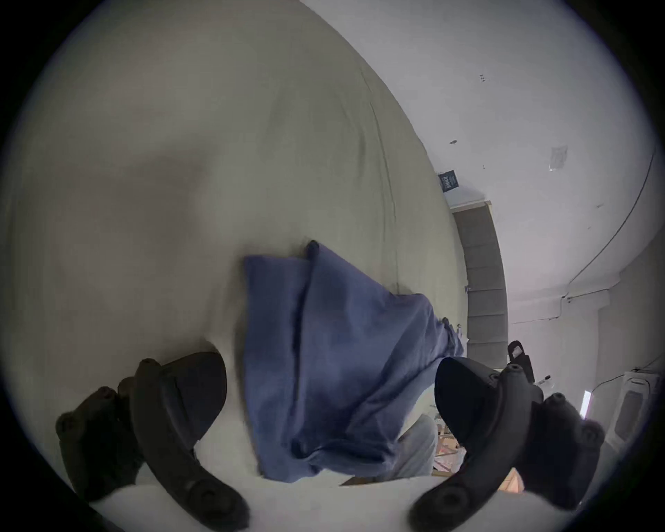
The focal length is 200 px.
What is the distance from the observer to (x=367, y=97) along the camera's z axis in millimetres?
318

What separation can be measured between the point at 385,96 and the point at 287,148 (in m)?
0.639

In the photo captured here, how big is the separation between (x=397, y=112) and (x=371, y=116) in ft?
1.342

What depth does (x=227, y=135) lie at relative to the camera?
3.87 inches

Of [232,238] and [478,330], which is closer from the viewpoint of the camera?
[232,238]

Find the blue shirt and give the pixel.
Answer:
(324,358)

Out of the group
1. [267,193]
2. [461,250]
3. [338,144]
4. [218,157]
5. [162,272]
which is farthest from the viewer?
[461,250]

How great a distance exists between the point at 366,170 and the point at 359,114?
128 millimetres

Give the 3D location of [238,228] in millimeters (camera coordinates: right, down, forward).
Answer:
(-55, -22, 105)

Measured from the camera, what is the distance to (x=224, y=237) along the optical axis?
9.8cm

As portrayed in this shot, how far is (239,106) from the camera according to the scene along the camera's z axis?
10.4 centimetres

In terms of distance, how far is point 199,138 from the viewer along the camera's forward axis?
84 millimetres

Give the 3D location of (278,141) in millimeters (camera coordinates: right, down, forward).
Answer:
(-43, -100, 131)

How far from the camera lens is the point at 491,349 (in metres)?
0.824

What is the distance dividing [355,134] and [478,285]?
47.34 inches

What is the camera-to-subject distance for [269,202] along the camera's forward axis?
4.83 inches

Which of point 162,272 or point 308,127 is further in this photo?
point 308,127

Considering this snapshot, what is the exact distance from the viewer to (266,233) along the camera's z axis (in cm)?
12.0
